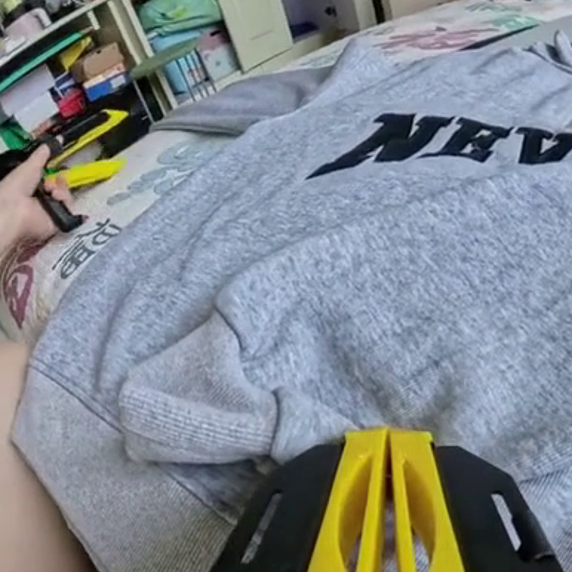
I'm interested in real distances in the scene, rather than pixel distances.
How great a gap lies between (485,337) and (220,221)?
288 millimetres

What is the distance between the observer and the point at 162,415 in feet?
0.711

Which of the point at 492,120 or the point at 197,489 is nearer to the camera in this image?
the point at 197,489

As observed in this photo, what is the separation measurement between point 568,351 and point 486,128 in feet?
0.986

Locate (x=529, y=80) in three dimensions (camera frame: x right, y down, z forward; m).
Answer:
(0.295, -0.302, 0.494)

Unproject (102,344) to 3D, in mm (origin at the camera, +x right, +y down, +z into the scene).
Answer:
(-159, 40, 356)

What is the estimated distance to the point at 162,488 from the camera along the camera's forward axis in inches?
9.08

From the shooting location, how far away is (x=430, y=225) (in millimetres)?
289

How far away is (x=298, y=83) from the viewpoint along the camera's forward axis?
768 millimetres

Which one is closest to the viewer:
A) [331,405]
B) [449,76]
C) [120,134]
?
[331,405]

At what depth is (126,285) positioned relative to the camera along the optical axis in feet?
1.367

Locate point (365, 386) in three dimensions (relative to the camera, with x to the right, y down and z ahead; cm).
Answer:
(4.3, 5.3, 22.2)

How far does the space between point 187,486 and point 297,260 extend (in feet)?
0.534

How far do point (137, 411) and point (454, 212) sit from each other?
242 mm

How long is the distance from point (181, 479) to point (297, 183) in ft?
0.986

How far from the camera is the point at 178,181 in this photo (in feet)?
2.025

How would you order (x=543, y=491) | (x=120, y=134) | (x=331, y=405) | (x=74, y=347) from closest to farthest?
(x=543, y=491)
(x=331, y=405)
(x=74, y=347)
(x=120, y=134)

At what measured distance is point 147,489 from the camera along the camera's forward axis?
23.5 centimetres

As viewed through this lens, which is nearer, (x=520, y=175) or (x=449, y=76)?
(x=520, y=175)

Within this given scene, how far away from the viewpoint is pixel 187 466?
23.5 cm

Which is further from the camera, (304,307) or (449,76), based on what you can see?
(449,76)

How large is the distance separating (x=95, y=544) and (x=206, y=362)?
139mm

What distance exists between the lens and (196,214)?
475mm
